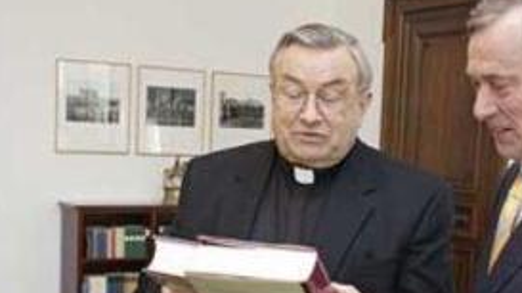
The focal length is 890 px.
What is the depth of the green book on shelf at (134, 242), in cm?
606.2
